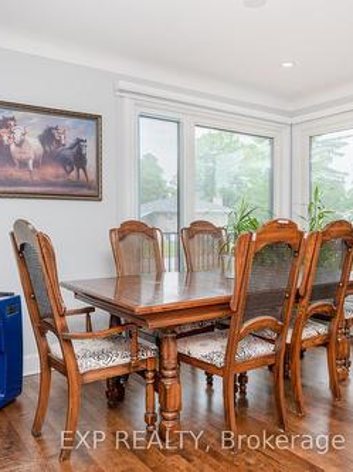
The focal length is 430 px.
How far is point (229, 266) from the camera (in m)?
2.978
